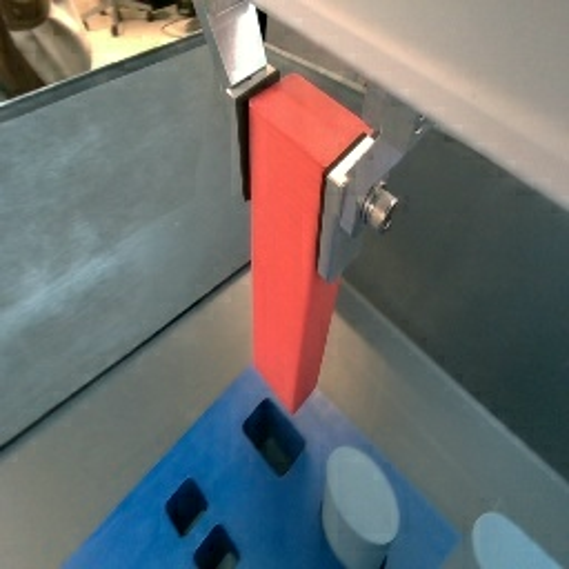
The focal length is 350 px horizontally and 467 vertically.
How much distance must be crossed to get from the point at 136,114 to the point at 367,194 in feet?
1.149

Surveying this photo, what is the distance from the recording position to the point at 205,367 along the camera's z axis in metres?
0.347

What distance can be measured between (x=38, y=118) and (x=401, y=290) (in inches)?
15.15

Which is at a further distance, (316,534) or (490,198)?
(490,198)

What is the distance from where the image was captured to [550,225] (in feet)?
0.819

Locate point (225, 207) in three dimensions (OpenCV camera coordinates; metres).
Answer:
(-0.063, -0.069, 0.416)

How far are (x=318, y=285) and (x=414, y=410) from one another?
0.697 ft

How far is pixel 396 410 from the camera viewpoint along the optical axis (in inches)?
12.44

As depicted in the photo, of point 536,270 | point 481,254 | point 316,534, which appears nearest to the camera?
point 316,534

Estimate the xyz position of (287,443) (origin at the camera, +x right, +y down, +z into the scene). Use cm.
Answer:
(0.8, 9.5, 27.5)

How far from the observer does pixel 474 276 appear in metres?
0.296

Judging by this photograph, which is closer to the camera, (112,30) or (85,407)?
(85,407)

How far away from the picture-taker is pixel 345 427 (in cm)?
25.6

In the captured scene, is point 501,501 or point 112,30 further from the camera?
point 112,30

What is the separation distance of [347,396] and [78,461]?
0.243 metres

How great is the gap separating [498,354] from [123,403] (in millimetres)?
340

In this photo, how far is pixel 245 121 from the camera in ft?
0.430

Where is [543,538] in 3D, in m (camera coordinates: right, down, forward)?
(0.197, 0.142, 0.256)

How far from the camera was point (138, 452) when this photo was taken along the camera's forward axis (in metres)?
0.302

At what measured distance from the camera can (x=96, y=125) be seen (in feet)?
1.192

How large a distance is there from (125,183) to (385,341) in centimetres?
30.2

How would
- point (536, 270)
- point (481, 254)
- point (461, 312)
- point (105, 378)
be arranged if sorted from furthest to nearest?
point (105, 378) → point (461, 312) → point (481, 254) → point (536, 270)

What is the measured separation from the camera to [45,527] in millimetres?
271
